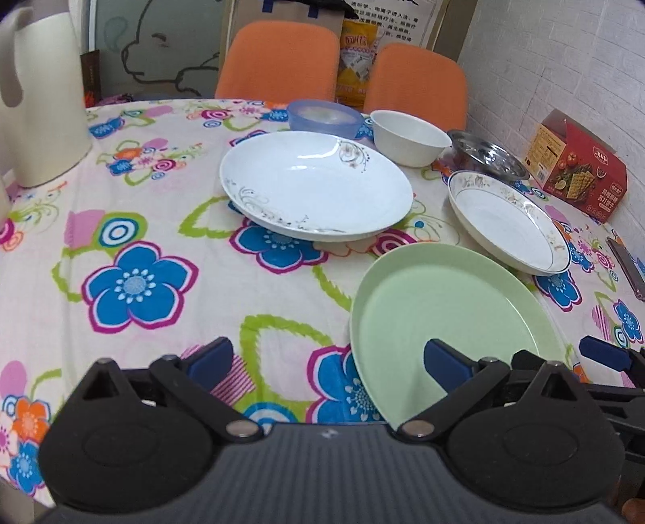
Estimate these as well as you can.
Operator: How far back from the lens is the gold-rimmed plate? Give it in meters. If it isn't there, say "null".
Robot: 0.342 m
Operator: How far is the pale green plate at pixel (x=452, y=315) away from pixel (x=132, y=373)? Give it in meters. If it isn't there, say "null".
Robot: 0.211 m
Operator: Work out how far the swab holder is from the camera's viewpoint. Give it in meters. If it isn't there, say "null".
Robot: null
Operator: Please tell me the depth of the red cracker box as seen from the camera. Give it in meters. If it isn't there, say "null".
Robot: 0.419 m
